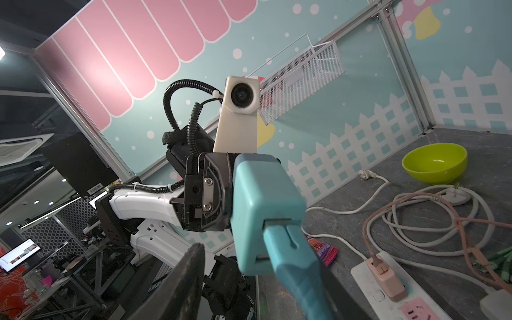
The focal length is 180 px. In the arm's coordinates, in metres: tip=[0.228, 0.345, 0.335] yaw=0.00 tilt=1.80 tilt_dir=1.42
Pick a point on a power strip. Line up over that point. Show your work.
Power strip: at (416, 307)
Where the gripper would land: (253, 257)
Error right in the picture ≈ 0.104 m
Error up in the picture ≈ 0.135 m, ignoring height (the point only appears below the landing spot because of the viewpoint)
Picture right, in the arm's axes = (cos(yaw), sin(yaw)) = (cos(0.00), sin(0.00)) = (1.000, 0.000)
Picture up, in the arm's axes = (-sin(yaw), cos(yaw)) = (0.000, 1.000)
Move = error right × picture right + error up × picture up = 0.104 × (1.000, 0.000) + 0.135 × (0.000, 1.000) = (0.104, 0.135) m
Goal = tip + move = (0.228, 0.345) + (0.104, 0.135) = (0.332, 0.480) m
Distance to move = √(0.104² + 0.135²) = 0.170 m
Lined up before moving (within 0.02 m)? 0.170 ≥ 0.02, so no
